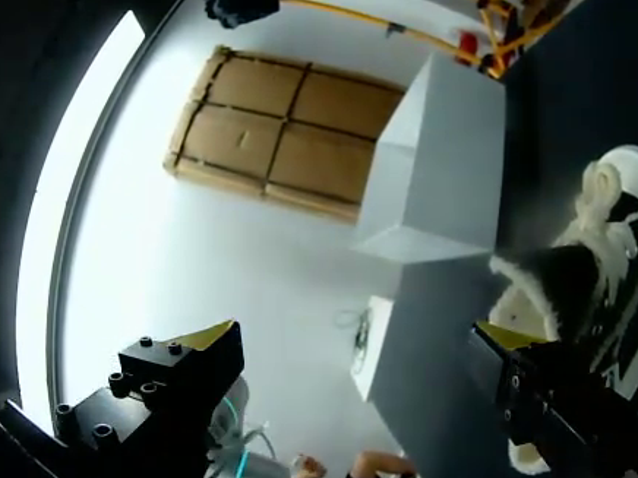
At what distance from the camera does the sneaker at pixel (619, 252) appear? 0.4 feet.
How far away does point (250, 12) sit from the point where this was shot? 3.6 feet.
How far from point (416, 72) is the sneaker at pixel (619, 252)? 6.2 feet.
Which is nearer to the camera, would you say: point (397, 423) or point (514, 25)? Point (397, 423).
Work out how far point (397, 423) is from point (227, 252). 4.1 feet.
